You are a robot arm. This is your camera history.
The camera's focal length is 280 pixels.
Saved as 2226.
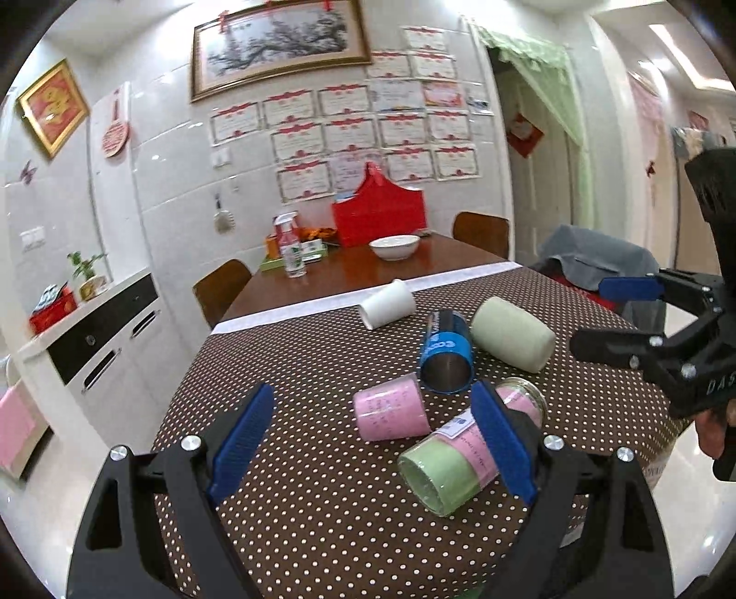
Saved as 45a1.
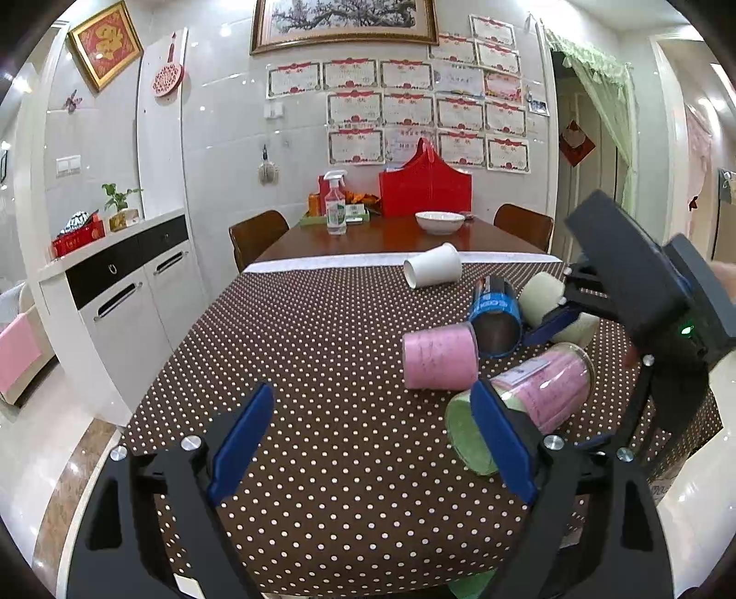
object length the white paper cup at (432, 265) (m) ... 0.105
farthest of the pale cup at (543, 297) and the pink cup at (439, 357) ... pale cup
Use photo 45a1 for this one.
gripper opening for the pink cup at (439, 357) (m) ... 0.069
